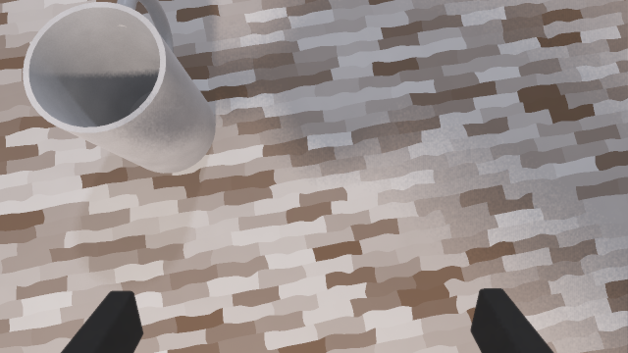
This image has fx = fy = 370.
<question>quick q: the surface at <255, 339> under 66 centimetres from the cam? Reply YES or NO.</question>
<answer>YES</answer>
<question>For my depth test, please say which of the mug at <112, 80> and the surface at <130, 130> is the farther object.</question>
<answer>the mug at <112, 80></answer>
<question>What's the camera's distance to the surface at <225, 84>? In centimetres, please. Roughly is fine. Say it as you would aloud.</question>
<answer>thirty centimetres</answer>
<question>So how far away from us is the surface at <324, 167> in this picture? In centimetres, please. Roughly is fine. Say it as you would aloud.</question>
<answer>twenty-nine centimetres</answer>
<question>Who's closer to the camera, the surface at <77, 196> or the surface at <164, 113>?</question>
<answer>the surface at <164, 113></answer>
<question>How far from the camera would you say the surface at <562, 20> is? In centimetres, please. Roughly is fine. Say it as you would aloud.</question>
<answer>thirty-two centimetres</answer>
